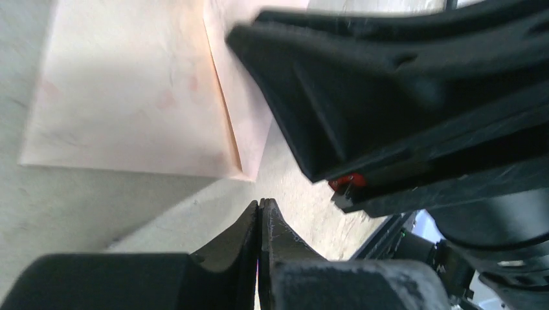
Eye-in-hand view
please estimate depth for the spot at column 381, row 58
Estimated at 3.6 inches.
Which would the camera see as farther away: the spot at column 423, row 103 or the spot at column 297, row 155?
The spot at column 297, row 155, I'd say.
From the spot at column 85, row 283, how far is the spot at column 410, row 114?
About 3.8 inches.
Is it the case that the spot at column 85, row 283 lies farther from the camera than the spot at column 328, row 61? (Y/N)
N
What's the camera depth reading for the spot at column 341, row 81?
4.2 inches or so.
